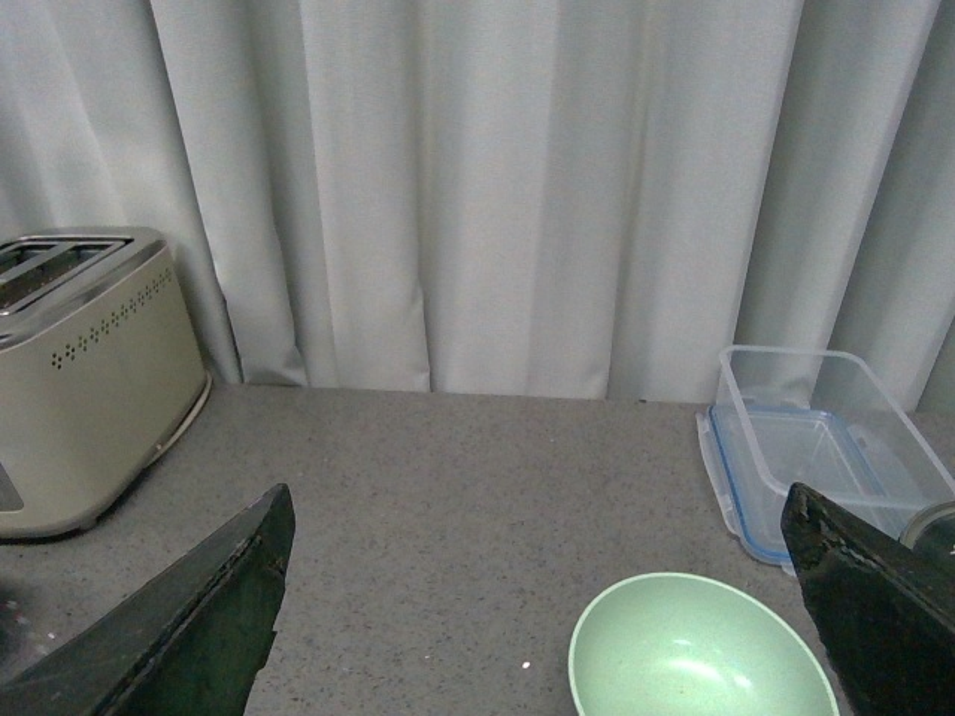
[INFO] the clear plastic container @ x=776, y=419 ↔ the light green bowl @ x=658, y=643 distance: 32 cm
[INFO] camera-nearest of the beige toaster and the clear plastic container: the beige toaster
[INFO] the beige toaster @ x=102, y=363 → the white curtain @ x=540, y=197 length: 39 cm
